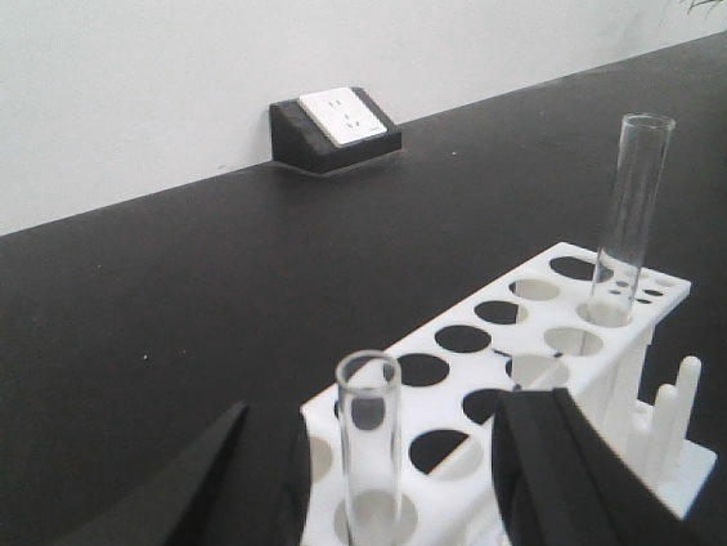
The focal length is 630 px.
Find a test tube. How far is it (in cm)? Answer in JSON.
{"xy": [645, 131], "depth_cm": 22.9}
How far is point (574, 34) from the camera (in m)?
1.254
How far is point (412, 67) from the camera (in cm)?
92.9
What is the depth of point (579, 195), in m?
0.681
